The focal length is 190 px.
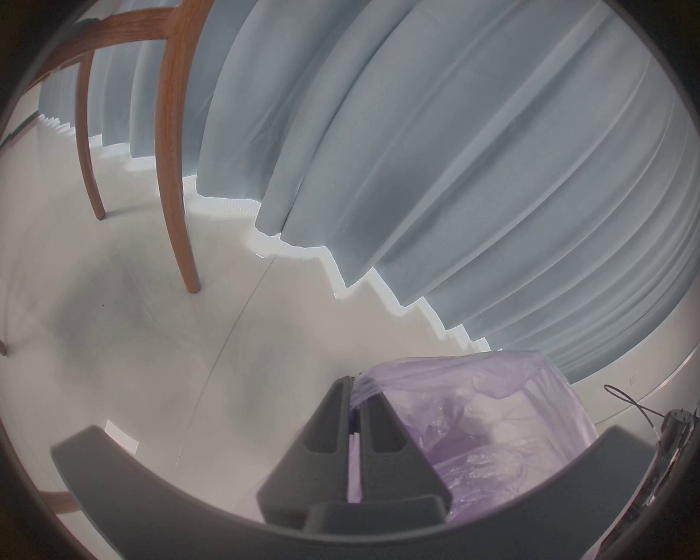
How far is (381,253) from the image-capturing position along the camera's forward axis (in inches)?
15.66

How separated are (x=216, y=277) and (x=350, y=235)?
0.314 m

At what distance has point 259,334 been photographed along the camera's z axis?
32.6 centimetres

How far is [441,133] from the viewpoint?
0.256m

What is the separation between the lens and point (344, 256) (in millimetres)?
471

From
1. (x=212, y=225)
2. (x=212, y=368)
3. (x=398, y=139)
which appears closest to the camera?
(x=212, y=368)

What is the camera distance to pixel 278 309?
1.234 feet

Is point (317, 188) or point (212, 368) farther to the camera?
point (317, 188)

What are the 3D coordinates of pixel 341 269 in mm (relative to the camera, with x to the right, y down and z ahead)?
(-20, -28, 483)

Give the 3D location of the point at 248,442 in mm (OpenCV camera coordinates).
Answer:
(-157, 252, 215)

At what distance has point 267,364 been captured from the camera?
0.305 m

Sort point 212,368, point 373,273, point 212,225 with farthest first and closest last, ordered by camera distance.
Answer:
1. point 373,273
2. point 212,225
3. point 212,368

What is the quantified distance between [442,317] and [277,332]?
52.9cm

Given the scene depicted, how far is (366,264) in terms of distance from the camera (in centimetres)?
41.9

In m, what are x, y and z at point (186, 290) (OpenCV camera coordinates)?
(-0.305, 0.018, 0.285)

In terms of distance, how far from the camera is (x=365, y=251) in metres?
0.416

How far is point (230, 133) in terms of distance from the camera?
0.279m

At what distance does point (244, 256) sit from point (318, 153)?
272mm

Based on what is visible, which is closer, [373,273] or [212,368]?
[212,368]

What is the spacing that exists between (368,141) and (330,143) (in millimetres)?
68

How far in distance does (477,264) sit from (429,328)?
262 millimetres

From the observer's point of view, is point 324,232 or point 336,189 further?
point 324,232

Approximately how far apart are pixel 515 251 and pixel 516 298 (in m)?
0.210
